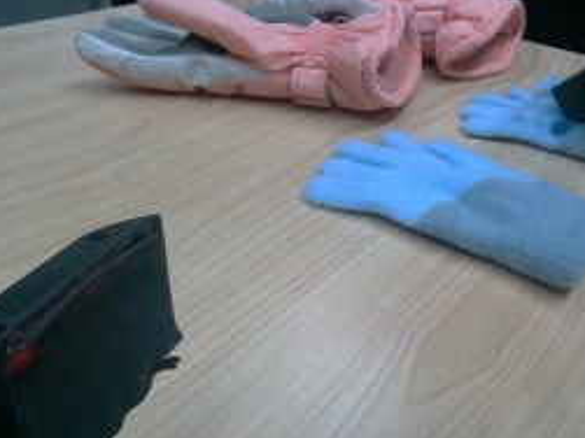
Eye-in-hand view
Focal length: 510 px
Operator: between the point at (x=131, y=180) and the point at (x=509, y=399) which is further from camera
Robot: The point at (x=131, y=180).
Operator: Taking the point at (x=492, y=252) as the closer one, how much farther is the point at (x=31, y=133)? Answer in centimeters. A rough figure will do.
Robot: Something like 11 centimeters.
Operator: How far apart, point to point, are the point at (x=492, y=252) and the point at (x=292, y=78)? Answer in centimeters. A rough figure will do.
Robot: Estimated: 17 centimeters.
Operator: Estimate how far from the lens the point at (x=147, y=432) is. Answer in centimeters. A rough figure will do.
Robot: 15 centimeters, roughly.
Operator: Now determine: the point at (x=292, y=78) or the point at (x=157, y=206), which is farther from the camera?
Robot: My answer is the point at (x=292, y=78).
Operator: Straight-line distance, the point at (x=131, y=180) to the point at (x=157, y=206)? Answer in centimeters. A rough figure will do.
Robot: Approximately 3 centimeters.
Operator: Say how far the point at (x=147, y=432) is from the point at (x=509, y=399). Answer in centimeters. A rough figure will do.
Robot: approx 10 centimeters
